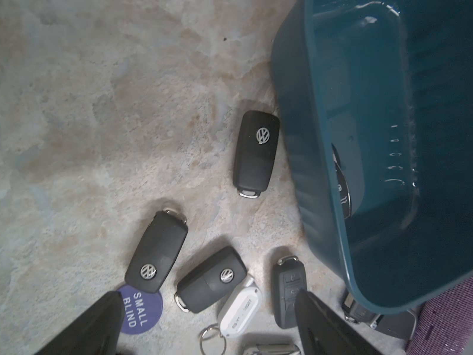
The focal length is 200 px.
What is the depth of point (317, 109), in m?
0.117
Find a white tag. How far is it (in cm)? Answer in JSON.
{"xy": [240, 307], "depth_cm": 18.7}
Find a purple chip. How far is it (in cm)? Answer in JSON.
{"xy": [140, 307], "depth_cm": 17.7}
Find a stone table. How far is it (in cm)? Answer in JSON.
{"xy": [58, 123], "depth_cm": 14.8}
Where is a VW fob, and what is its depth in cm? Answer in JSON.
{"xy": [210, 278], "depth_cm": 17.3}
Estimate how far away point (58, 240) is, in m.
0.159
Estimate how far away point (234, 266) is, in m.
0.175
